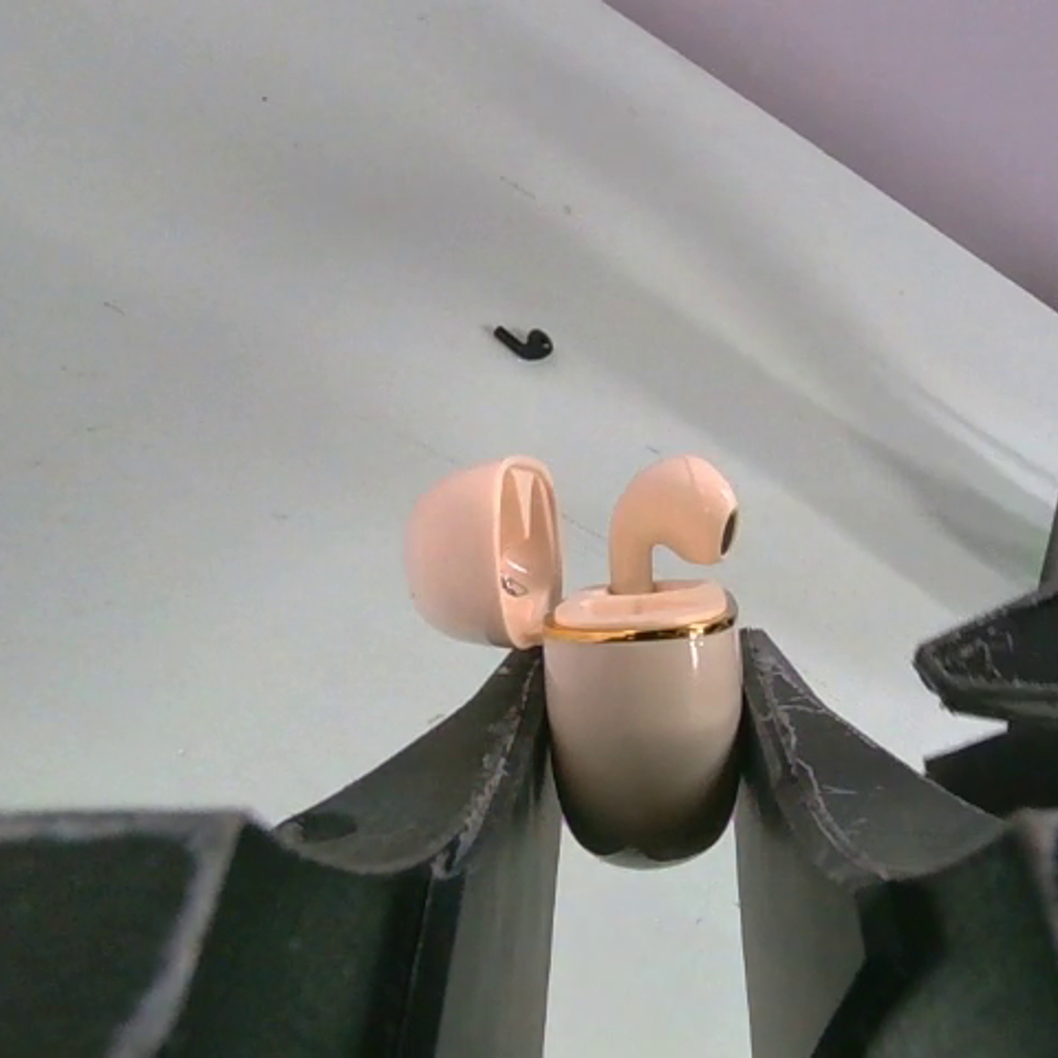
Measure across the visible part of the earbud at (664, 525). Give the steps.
Actual size ≈ 1.8 cm
Endpoints: (611, 525), (735, 525)
Size in the image = 735 − 611 = 124 px
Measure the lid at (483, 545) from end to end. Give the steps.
Actual size ≈ 2.0 cm
Endpoints: (483, 463), (483, 642)
Size in the image = 642 − 463 = 179 px
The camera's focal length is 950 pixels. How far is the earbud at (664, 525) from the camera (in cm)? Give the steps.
Depth = focal length × actual size ÷ size in the image = 950 × 1.8 ÷ 124 = 13.8 cm
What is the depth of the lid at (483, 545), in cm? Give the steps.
Depth = focal length × actual size ÷ size in the image = 950 × 2.0 ÷ 179 = 10.6 cm
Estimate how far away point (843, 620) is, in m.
0.49
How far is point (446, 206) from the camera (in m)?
0.53
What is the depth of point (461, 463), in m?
0.45
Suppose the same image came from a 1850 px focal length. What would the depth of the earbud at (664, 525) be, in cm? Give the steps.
Depth = focal length × actual size ÷ size in the image = 1850 × 1.8 ÷ 124 = 26.9 cm
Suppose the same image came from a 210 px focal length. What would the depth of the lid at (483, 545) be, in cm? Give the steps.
Depth = focal length × actual size ÷ size in the image = 210 × 2.0 ÷ 179 = 2.3 cm
